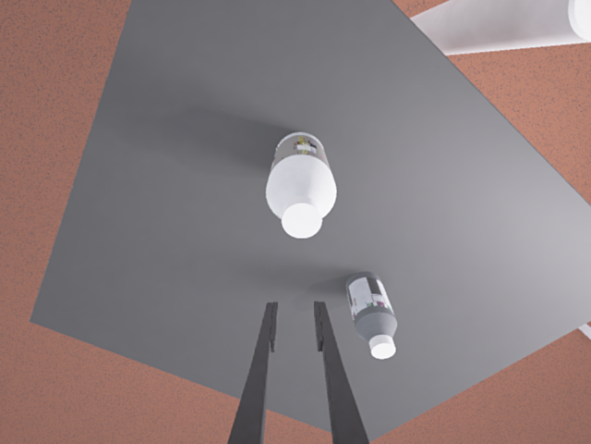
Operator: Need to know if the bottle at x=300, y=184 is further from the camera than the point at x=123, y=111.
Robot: nope
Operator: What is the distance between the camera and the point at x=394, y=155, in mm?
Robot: About 348mm.
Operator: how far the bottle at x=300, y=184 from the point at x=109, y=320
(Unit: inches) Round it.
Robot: Estimated: 20in.
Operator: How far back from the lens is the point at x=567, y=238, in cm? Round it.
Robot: The point at x=567, y=238 sits about 41cm away.
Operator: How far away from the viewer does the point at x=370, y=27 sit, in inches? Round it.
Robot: Maybe 11in.
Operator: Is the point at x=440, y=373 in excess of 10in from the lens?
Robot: yep
